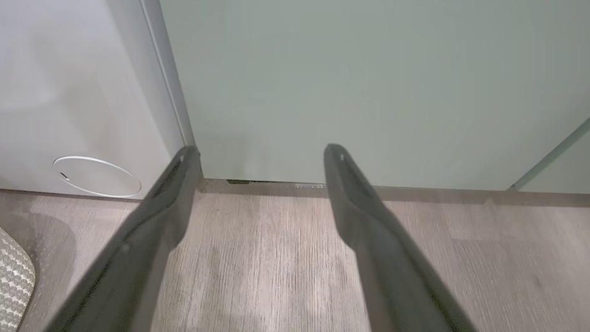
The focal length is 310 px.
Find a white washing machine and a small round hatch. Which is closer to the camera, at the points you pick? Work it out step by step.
White washing machine: pixel (19, 97), depth: about 30.3 cm
Small round hatch: pixel (92, 175), depth: about 42.1 cm
Comparison: 30.3 < 42.1
Answer: white washing machine
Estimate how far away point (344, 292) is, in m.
0.43
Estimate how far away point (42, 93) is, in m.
0.30
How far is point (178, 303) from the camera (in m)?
0.41
